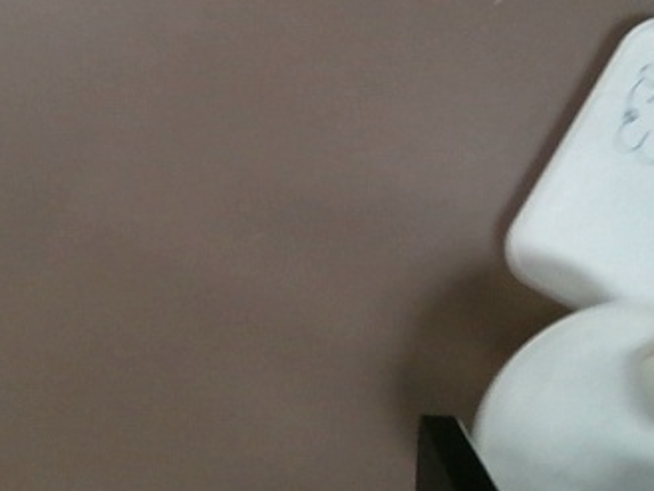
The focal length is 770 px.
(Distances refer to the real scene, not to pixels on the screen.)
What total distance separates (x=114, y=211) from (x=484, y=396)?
1.055 ft

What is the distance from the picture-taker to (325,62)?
55.6 centimetres

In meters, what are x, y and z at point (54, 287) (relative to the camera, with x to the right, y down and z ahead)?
(-0.203, 0.031, 0.561)

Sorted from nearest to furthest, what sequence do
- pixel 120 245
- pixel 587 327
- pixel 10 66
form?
pixel 10 66 → pixel 120 245 → pixel 587 327

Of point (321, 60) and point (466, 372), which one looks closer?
point (321, 60)

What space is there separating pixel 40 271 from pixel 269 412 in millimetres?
206

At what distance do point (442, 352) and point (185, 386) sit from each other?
20.0cm

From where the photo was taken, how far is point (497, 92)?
58.2 cm

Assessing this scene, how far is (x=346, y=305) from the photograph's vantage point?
60.0 cm

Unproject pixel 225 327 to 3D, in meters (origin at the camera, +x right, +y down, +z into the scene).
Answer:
(-0.078, 0.061, 0.589)

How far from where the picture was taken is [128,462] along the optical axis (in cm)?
60.1

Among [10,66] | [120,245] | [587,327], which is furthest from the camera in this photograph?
[587,327]

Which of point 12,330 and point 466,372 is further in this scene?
point 466,372

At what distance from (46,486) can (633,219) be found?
496 mm

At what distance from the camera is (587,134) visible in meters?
0.597

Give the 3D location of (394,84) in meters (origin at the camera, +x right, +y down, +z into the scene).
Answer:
(0.049, -0.119, 0.568)

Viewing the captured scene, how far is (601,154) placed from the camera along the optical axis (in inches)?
23.69

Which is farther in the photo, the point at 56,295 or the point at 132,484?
the point at 132,484

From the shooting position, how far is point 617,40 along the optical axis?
0.587 metres

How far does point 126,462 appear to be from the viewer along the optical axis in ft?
1.972

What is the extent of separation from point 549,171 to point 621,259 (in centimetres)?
9.1

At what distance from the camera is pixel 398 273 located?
601mm

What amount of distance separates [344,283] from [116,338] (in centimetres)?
17.8
